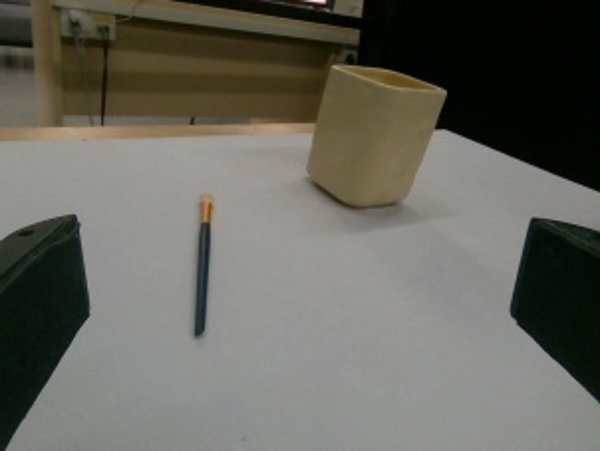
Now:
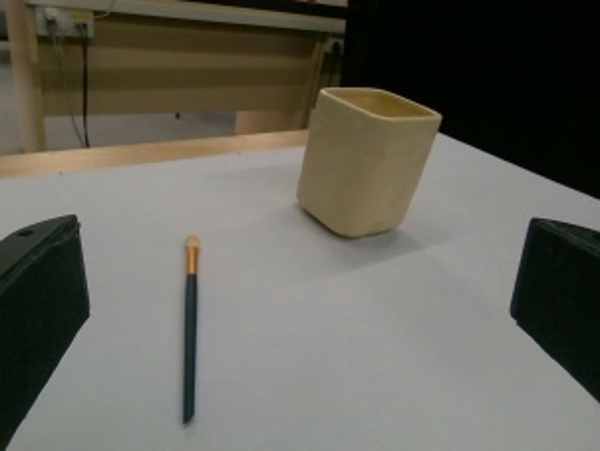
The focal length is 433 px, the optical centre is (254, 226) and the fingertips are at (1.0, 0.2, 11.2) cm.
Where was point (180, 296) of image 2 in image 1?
[194, 241]
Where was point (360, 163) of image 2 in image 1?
[368, 132]
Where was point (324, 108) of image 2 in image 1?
[335, 81]
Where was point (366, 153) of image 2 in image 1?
[374, 121]
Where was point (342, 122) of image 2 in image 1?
[352, 92]
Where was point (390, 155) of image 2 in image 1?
[397, 125]
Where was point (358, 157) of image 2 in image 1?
[366, 125]
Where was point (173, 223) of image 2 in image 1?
[188, 186]
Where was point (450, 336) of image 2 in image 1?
[451, 293]
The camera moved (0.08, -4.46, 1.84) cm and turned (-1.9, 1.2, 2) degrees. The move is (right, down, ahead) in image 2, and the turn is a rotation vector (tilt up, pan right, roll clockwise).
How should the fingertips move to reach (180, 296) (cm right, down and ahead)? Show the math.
Same point in image 1: (194, 241)
Lens distortion: small
With the camera's turn undone = (194, 241) rotated by (1.9, -1.2, -2) degrees = (185, 229)
Shift in y = 229 - 296 = -67 px
Pixels from centre = 229 - 226 = 3 px
Depth = (focal length * move down - pixels from centre * move ahead) / shift = (433 * (-4.46) - 3 * 1.84) / (-67) = (-1931.18 - 5.52) / (-67) = -1936.7 / (-67) = 28.9 cm
Right of the camera = (x - centre x) * depth / focal length = (180 - 254) * 28.9 / 433 = -4.9 cm
Down from the camera = (y - centre y) * depth / focal length = (296 - 226) * 28.9 / 433 = 4.7 cm
Offset = (right, down, depth) - fingertips = (-4.9, 4.7, 28.9) - (1.0, 0.2, 11.2) = (-5.9, 4.5, 17.7) cm
If I closed now, would that point be between the fingertips? no
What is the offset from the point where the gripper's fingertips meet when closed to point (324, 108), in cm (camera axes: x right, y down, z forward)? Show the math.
Same point in image 1: (335, 81)
Lens distortion: small
With the camera's turn undone = (335, 81) rotated by (1.9, -1.2, -2) degrees = (321, 63)
Shift in y = 63 - 108 = -45 px
Pixels from centre = 63 - 226 = -163 px
Depth = (focal length * move down - pixels from centre * move ahead) / shift = (433 * (-4.46) - (-163) * 1.84) / (-45) = (-1931.18 - (-299.92)) / (-45) = -1631.26 / (-45) = 36.3 cm
Right of the camera = (x - centre x) * depth / focal length = (324 - 254) * 36.3 / 433 = 5.9 cm
Down from the camera = (y - centre y) * depth / focal length = (108 - 226) * 36.3 / 433 = -9.9 cm
Offset = (right, down, depth) - fingertips = (5.9, -9.9, 36.3) - (1.0, 0.2, 11.2) = (4.9, -10.1, 25.1) cm
If I closed now, would that point be between the fingertips? no
